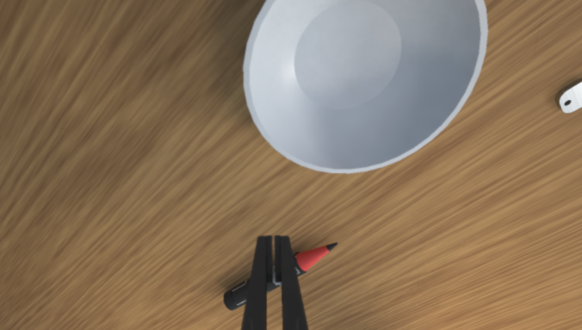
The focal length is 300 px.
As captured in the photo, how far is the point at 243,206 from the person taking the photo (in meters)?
0.235

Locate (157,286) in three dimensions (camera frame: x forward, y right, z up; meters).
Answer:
(0.289, -0.133, -0.120)

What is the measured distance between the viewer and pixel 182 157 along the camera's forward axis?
0.203 metres

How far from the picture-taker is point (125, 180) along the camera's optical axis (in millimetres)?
211

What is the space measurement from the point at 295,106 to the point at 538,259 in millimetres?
297

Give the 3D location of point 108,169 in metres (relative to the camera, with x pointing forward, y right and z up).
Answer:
(0.204, -0.129, -0.003)

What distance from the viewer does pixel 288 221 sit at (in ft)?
0.819

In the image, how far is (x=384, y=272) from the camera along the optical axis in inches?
11.91

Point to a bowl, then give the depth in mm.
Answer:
[364,59], 171 mm

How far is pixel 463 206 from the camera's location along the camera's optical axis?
0.255 meters

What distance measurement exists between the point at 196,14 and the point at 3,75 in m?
0.118

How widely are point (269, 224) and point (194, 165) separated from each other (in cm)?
8.1

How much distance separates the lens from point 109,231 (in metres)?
0.240

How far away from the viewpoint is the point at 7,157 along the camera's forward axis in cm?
19.1

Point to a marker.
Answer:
[302, 265]
